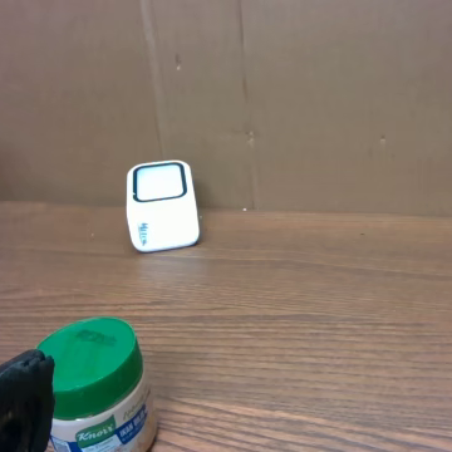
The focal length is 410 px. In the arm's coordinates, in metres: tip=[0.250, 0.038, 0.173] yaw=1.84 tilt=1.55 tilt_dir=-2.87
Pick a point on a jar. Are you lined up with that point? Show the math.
Jar: at (103, 419)
Going straight down, the gripper lands: below the picture
Error right in the picture ≈ -0.107 m
Error up in the picture ≈ 0.096 m
Picture right, in the arm's axes = (cos(yaw), sin(yaw)) = (cos(1.84), sin(1.84)) = (-0.266, 0.964)
Picture up, in the arm's axes = (-sin(yaw), cos(yaw)) = (-0.964, -0.266)
Move = error right × picture right + error up × picture up = -0.107 × (-0.266, 0.964) + 0.096 × (-0.964, -0.266) = (-0.064, -0.129) m
Target = tip + move = (0.250, 0.038) + (-0.064, -0.129) = (0.186, -0.091) m
Distance to move = √((-0.064)² + (-0.129)²) = 0.144 m
Lined up (within 0.02 m)? 0.144 ≥ 0.02, so no
